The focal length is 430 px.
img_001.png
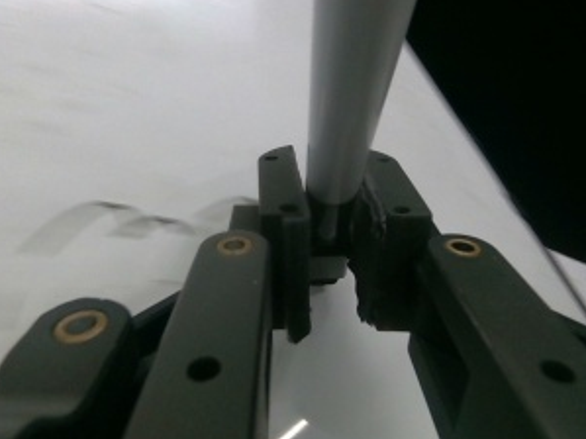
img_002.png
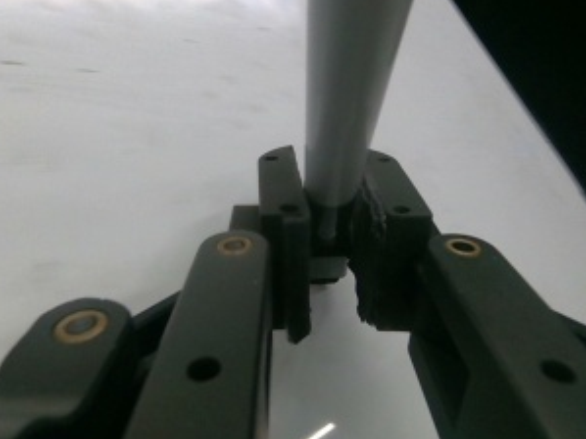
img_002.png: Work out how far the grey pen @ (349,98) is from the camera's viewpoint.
About 7.0 cm.
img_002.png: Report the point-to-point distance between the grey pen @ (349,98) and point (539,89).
About 22.4 cm.
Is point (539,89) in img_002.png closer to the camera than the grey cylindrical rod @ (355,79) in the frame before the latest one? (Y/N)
N.
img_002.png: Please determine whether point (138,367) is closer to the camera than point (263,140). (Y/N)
Y.
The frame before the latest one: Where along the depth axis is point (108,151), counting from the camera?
About 10.8 cm.
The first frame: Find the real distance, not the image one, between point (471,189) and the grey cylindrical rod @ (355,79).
About 12.5 cm.
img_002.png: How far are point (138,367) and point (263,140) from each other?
About 8.5 cm.
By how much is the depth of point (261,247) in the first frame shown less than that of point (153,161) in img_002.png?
3.7 cm.
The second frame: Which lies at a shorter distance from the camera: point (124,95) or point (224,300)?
Point (224,300).
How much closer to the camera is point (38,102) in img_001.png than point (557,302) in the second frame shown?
5.6 cm.
